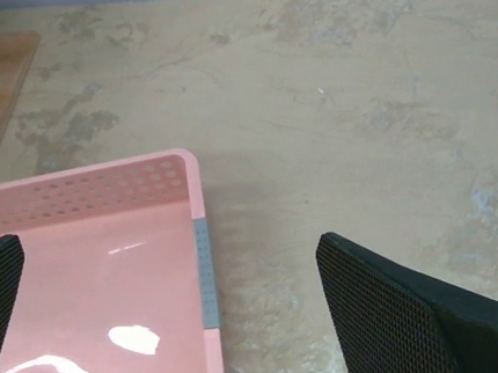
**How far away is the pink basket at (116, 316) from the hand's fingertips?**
Looks like 33 centimetres.

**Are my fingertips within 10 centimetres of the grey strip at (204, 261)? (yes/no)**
no

